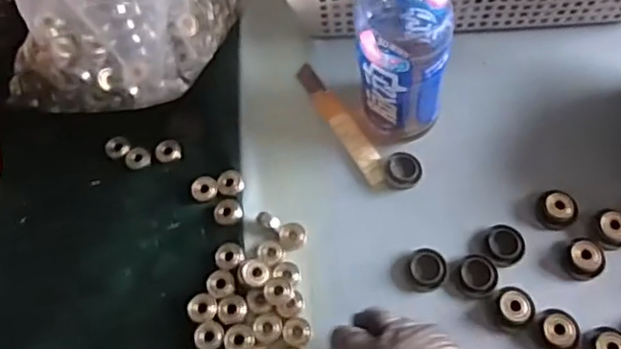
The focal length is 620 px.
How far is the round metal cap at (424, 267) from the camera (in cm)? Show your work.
Edges: (426, 248), (426, 291)
Physical span ~ 3.4 cm
Span in the image = 291 - 248 = 43 px
Depth = focal length * physical span / span in the image = 620 * 3.4 / 43 = 49.0 cm
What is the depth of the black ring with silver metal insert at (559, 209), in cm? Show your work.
Edges: (536, 210), (578, 210)
Physical span ~ 3.4 cm
Span in the image = 578 - 536 = 42 px
Depth = focal length * physical span / span in the image = 620 * 3.4 / 42 = 50.2 cm
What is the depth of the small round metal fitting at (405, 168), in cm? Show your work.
Edges: (403, 151), (403, 190)
Physical span ~ 3.3 cm
Span in the image = 190 - 151 = 39 px
Depth = focal length * physical span / span in the image = 620 * 3.3 / 39 = 52.5 cm
